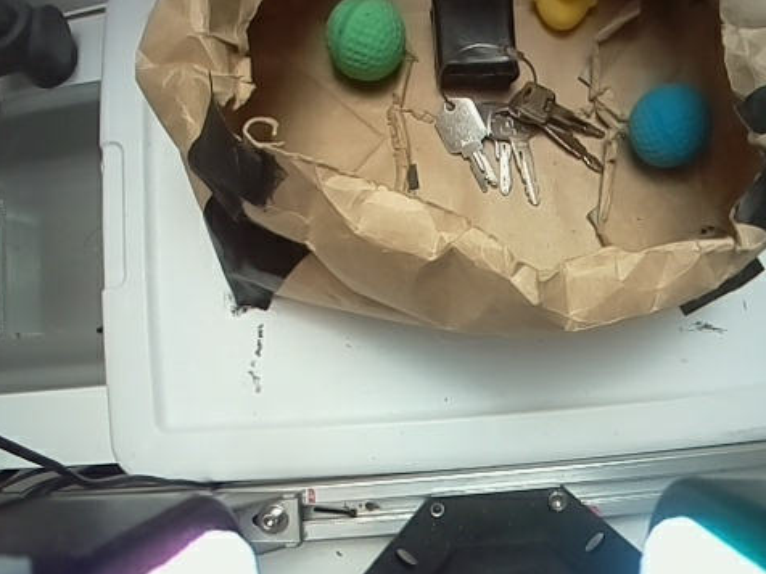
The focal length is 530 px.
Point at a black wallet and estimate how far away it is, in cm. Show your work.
Position in the image: (473, 31)
Edges: (435, 39), (514, 37)
Apparent size = √((514 − 435)² + (39 − 37)²) = 79 px
Physical size ≈ 4.1 cm
Distance = focal length × physical size ÷ apparent size = 530 × 4.1 ÷ 79 = 27.5 cm
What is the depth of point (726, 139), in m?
0.256
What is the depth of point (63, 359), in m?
0.286
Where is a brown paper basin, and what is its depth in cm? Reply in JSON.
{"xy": [424, 261], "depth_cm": 17.6}
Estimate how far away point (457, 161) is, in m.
0.287
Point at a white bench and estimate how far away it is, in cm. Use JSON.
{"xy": [473, 381], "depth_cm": 28.0}
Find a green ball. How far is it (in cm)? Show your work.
Position in the image: (364, 37)
Edges: (325, 38), (406, 38)
Apparent size = 406 − 325 = 81 px
Physical size ≈ 4.1 cm
Distance = focal length × physical size ÷ apparent size = 530 × 4.1 ÷ 81 = 26.8 cm
